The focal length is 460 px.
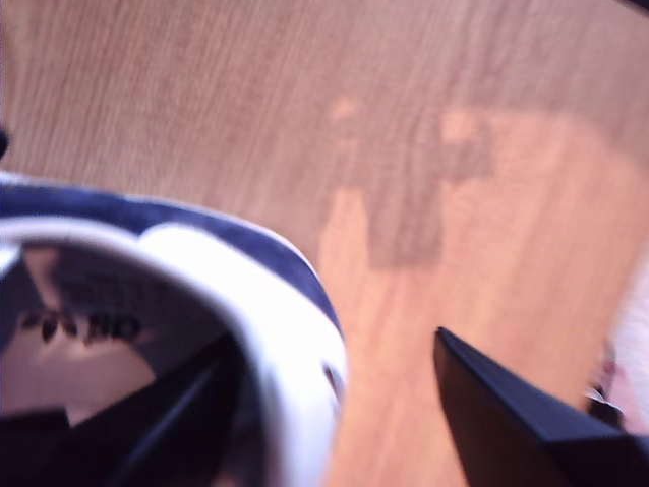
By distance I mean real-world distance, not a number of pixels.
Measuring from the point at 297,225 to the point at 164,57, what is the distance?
8.0 centimetres

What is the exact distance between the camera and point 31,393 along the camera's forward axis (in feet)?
0.49

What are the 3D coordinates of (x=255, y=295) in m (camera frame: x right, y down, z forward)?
(-0.016, 0.012, 0.107)

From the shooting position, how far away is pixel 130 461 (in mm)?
73

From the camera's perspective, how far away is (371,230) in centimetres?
18.7

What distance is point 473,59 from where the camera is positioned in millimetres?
186

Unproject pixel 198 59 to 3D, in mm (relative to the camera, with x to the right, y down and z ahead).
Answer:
(-47, -69, 175)

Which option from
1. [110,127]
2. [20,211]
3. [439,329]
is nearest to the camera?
[20,211]

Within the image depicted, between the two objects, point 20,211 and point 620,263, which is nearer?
point 20,211

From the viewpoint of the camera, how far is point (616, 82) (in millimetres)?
192

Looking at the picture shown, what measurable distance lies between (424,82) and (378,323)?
0.325ft

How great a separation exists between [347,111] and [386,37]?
0.03 meters

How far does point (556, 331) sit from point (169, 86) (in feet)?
0.61

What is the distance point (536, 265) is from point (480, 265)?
2.4 centimetres

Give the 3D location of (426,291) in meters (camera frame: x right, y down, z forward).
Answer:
(0.042, 0.020, 0.191)

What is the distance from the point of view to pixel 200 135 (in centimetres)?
17.7

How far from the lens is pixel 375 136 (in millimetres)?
184

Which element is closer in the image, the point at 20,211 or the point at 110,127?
the point at 20,211

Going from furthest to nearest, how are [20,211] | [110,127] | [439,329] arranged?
[110,127] > [439,329] > [20,211]

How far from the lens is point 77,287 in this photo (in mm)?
152

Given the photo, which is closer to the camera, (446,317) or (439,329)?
(439,329)

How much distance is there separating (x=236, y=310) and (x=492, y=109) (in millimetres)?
141

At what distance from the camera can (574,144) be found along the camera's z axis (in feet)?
0.63
